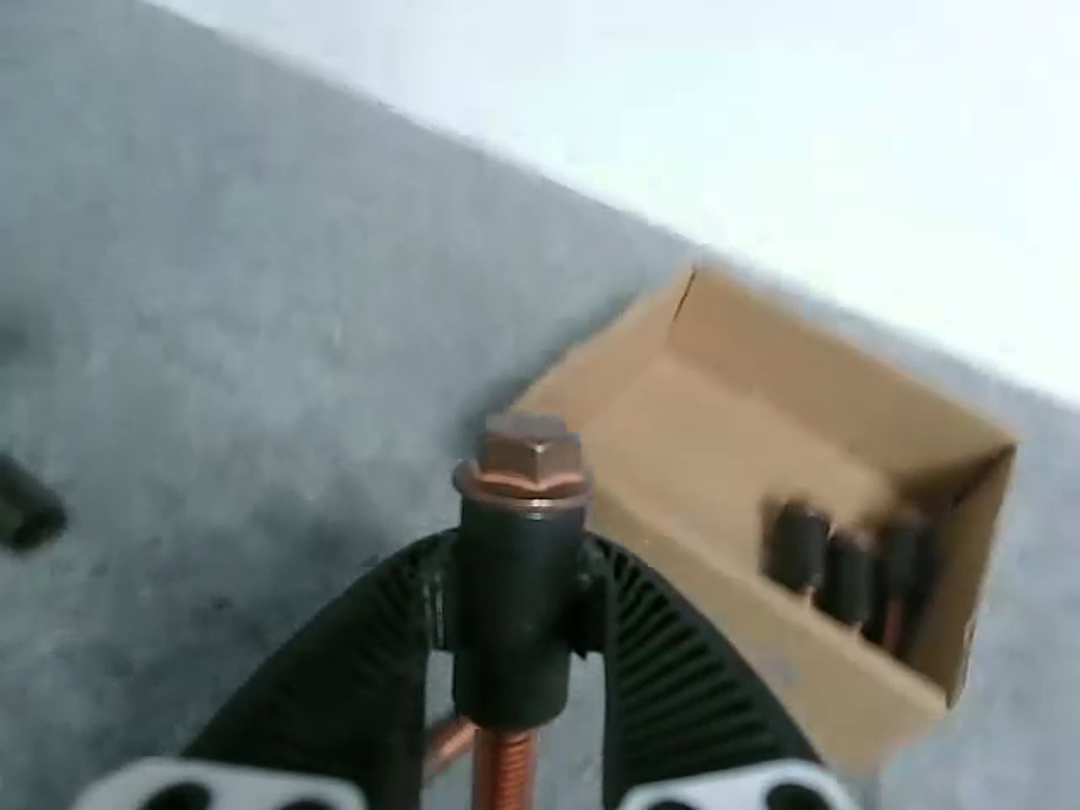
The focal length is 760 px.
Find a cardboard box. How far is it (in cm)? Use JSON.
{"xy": [714, 405], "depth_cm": 35.6}
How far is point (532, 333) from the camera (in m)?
0.366
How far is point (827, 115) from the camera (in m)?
0.404
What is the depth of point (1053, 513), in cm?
36.0
